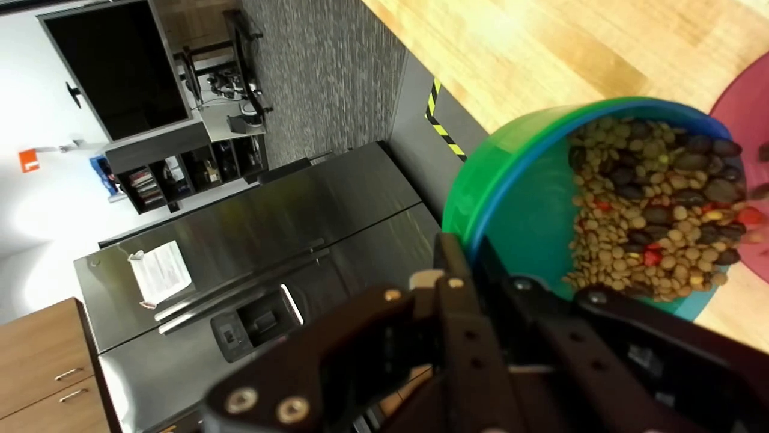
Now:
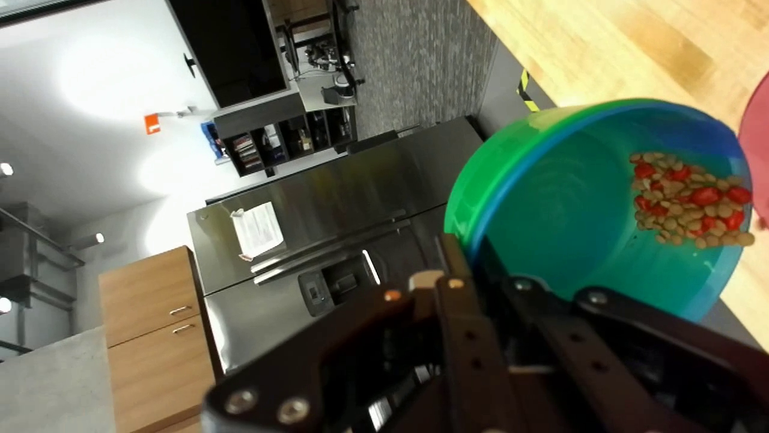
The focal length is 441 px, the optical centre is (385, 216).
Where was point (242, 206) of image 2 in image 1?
[142, 247]
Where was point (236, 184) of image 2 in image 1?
[134, 222]
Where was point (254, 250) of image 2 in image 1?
[158, 296]
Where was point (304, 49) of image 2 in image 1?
[206, 77]
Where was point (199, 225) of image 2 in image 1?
[91, 272]
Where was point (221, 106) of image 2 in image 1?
[113, 138]
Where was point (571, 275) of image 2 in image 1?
hidden
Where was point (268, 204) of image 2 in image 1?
[172, 243]
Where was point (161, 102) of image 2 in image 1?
[41, 136]
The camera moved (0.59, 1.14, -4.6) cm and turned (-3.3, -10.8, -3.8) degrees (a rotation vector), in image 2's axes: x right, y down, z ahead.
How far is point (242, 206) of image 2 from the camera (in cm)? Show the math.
Match in image 1: (142, 247)
Lens distortion: small
Corrected for the turn = (142, 247) rotated by (3.3, 10.8, 3.8) degrees = (241, 208)
Disparity in y = 208 - 206 = 2 px, too small to triangulate
Depth by eye: about 228.4 cm
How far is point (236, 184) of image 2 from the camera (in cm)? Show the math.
Match in image 1: (134, 222)
Lens distortion: small
Corrected for the turn = (134, 222) rotated by (3.3, 10.8, 3.8) degrees = (235, 184)
Disparity in x = 235 - 236 = -1 px, too small to triangulate
Depth by eye: about 534.4 cm
